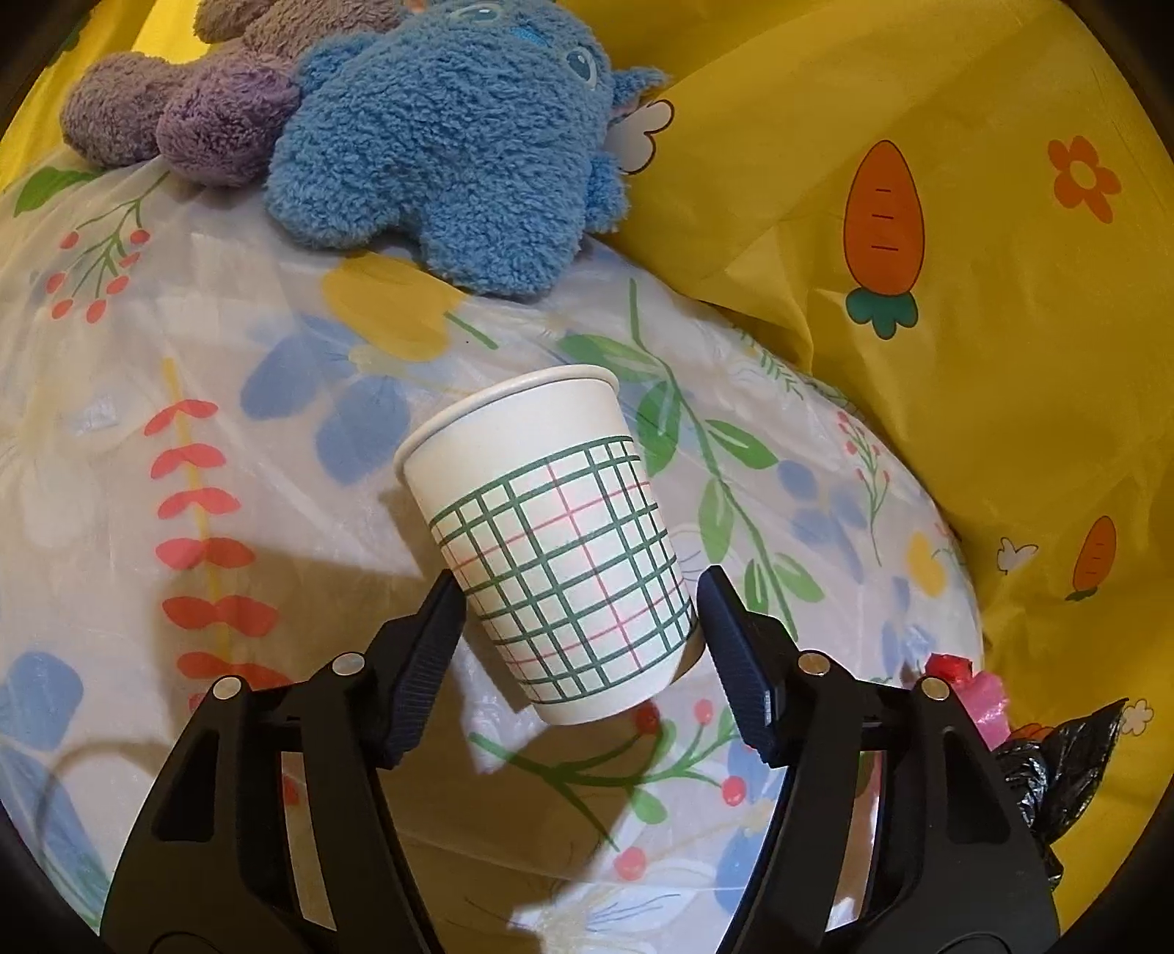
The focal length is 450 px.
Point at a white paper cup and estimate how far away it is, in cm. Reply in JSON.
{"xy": [551, 536], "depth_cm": 9.2}
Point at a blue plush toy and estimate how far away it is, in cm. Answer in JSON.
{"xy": [456, 147], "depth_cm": 15.3}
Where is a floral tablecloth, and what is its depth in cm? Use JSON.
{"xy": [221, 412], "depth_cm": 11.2}
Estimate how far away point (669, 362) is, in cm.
24.0
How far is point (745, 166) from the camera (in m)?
0.19
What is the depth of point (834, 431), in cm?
30.4
